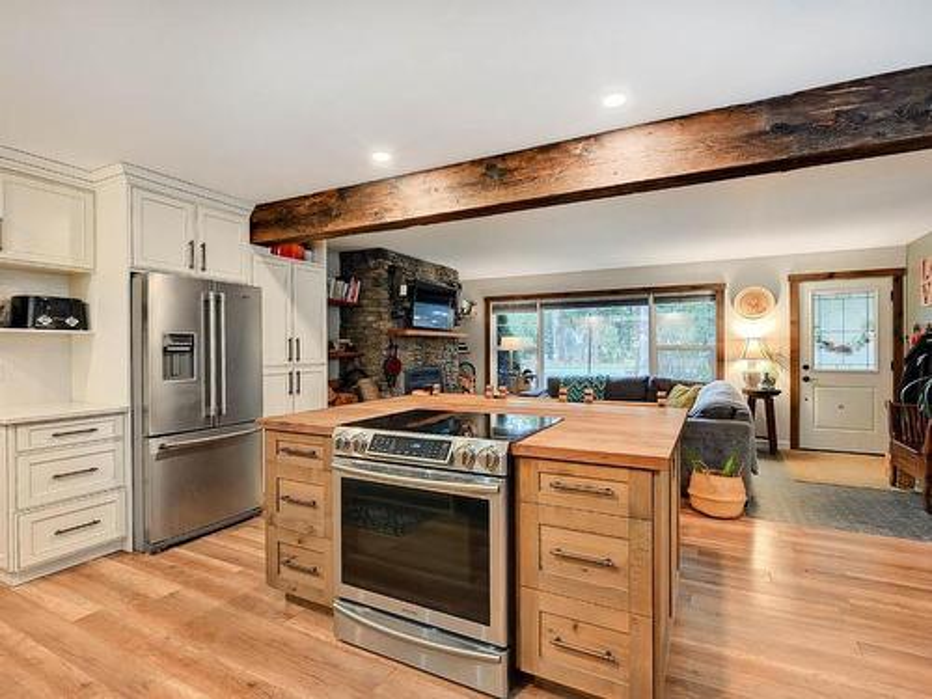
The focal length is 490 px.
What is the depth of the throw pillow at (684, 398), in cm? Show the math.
Edges: (666, 402), (702, 386)
Actual span ~ 39.1 cm
Apparent span = sqrt((702 - 666)**2 + (402 - 386)**2) = 39 px
Depth = focal length * actual span / apparent span = 490 * 39.1 / 39 = 491.3 cm
